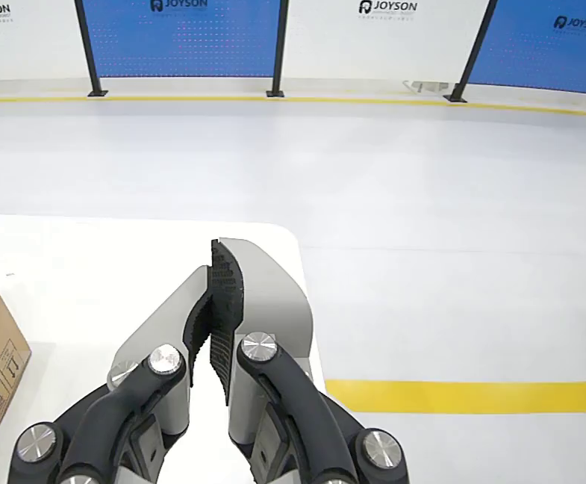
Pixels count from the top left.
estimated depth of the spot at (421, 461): 0.94 m
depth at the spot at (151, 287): 0.47 m
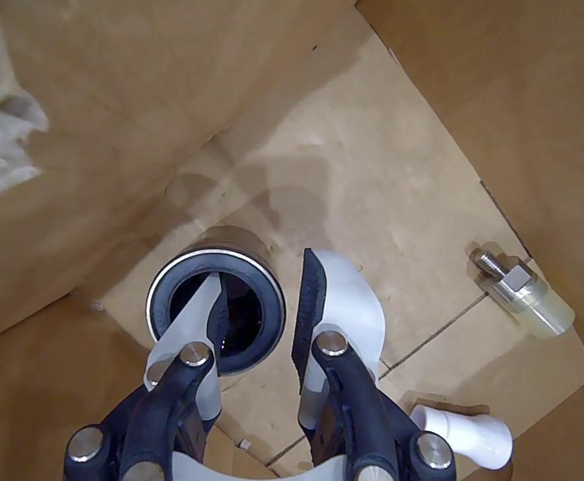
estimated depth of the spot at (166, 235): 0.17 m
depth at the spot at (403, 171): 0.18 m
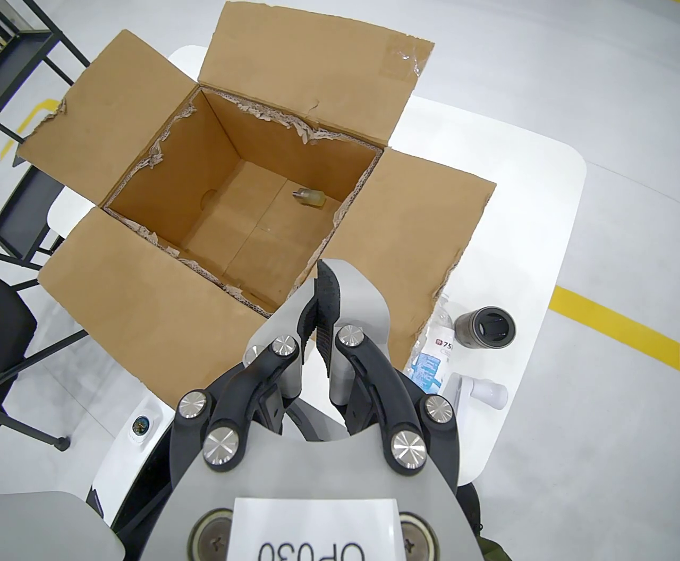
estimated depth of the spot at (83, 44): 1.91 m
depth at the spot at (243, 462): 0.06 m
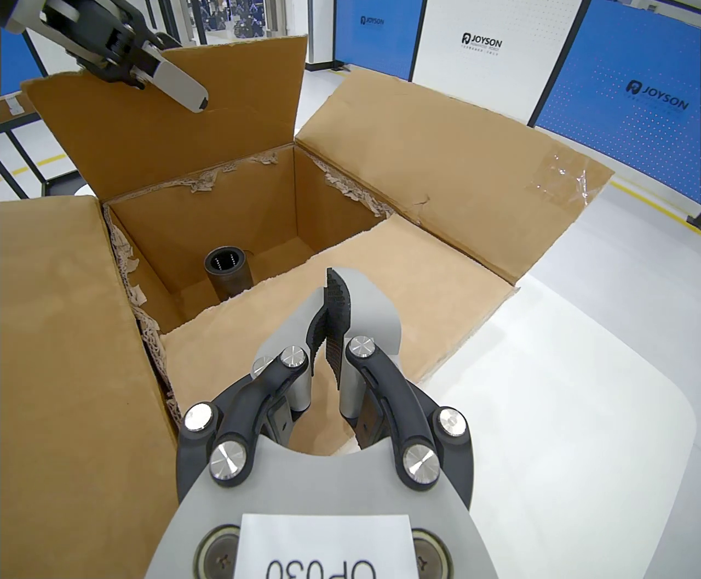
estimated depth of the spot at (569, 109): 1.85 m
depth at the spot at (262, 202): 0.38 m
